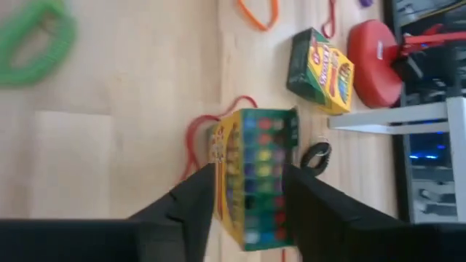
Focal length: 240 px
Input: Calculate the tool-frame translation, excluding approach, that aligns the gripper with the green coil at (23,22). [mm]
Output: left 134 mm; up 68 mm
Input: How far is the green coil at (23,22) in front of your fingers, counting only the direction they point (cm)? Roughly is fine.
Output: ~6 cm
